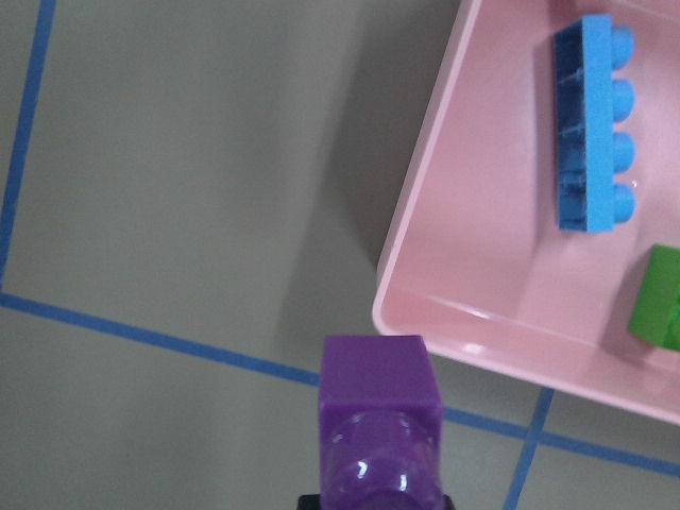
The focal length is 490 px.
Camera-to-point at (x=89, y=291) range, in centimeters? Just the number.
35.0
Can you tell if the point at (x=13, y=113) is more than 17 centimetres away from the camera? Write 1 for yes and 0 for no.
1
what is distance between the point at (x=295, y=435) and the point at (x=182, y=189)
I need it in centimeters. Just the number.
19.6
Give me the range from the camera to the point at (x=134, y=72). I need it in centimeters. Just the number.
32.9
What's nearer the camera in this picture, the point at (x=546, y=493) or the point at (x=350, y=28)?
point at (x=350, y=28)
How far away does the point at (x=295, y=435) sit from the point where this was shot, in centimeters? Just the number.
36.8
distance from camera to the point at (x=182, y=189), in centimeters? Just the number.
34.0
